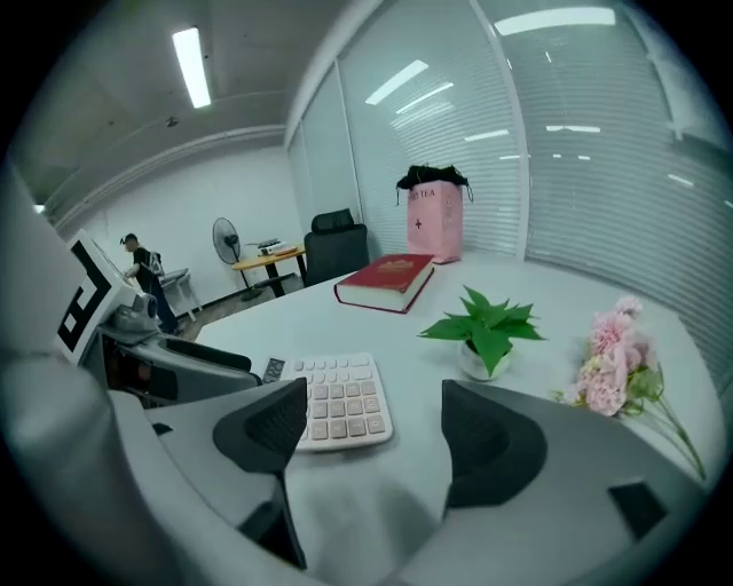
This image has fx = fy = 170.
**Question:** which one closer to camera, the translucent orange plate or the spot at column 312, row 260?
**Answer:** The camera can't see the translucent orange plate from here.

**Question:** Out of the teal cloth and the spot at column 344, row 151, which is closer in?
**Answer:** I can't find the teal cloth in this picture.

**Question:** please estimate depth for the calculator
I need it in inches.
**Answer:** 6.4in or so.

